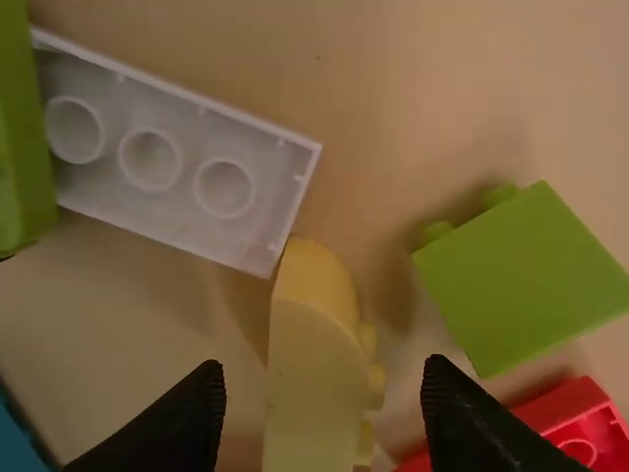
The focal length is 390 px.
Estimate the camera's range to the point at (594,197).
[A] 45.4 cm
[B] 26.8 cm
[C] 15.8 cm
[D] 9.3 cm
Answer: [D]
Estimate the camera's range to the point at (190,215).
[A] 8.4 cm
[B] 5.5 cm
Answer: [A]
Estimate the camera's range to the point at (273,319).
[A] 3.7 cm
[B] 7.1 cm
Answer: [B]
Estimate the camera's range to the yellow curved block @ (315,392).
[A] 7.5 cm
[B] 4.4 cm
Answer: [A]
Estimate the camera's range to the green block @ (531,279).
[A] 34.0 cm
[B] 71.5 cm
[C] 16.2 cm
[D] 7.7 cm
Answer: [D]
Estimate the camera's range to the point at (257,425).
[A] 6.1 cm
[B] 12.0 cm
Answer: [B]
